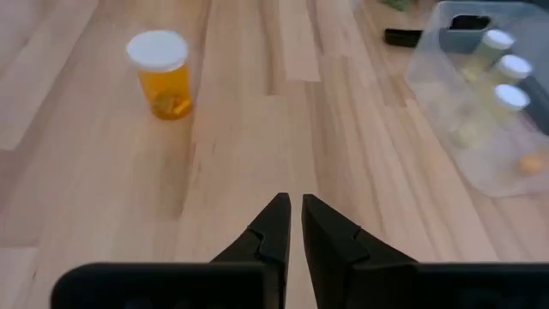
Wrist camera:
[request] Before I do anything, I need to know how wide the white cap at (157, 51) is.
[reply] That'd be about 4.5 centimetres.
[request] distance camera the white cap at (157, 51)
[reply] Roughly 21.5 centimetres.
